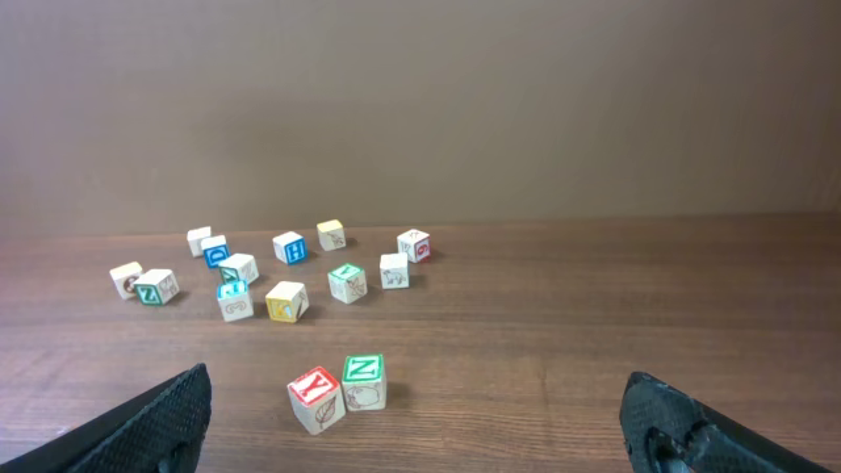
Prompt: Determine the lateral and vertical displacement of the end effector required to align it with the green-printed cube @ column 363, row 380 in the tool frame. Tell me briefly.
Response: You'd move 4.1 cm to the left and 16.1 cm down.

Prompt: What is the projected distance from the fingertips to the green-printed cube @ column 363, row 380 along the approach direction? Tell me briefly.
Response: 17.5 cm in the pointing direction.

